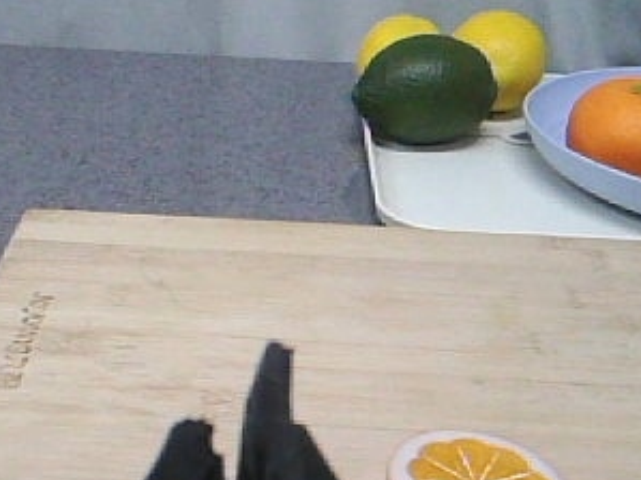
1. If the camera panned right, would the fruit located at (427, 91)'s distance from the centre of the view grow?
no
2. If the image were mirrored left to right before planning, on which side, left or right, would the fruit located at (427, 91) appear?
left
